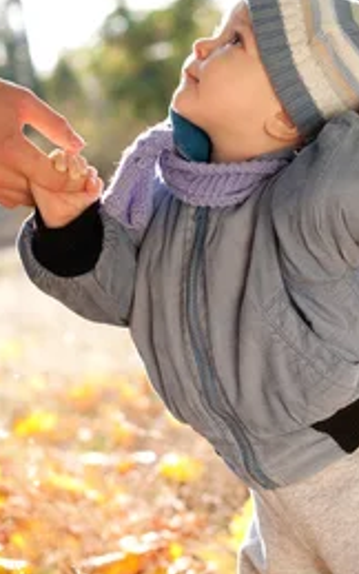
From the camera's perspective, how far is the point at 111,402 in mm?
5560

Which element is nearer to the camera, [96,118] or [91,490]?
[91,490]

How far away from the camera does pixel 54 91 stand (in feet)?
85.9

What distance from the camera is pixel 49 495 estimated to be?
12.8 feet

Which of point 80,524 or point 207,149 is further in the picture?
point 80,524

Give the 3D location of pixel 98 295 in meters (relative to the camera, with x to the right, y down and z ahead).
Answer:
(-0.12, 0.01, 2.15)

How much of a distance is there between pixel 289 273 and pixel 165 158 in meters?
0.30

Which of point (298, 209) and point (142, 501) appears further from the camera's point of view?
point (142, 501)

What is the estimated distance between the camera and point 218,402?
2.09 meters

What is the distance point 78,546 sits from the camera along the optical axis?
11.9 ft

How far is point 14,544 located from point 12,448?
2.94ft

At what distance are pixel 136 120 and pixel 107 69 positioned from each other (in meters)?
1.63

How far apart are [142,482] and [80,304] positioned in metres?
2.07

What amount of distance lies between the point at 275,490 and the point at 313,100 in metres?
0.57

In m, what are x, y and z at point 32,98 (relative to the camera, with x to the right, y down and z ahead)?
(-0.20, -0.25, 1.91)

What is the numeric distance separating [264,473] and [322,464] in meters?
0.09

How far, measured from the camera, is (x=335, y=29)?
205cm

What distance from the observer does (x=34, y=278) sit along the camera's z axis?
85.4 inches

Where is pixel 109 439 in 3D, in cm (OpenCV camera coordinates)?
(-24, 52, 504)

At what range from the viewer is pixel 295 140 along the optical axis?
2.13 m

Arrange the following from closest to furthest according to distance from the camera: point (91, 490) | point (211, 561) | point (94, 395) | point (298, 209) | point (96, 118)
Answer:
point (298, 209)
point (211, 561)
point (91, 490)
point (94, 395)
point (96, 118)

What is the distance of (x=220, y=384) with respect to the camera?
207cm

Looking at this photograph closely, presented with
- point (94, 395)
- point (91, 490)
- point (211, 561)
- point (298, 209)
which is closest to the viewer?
point (298, 209)
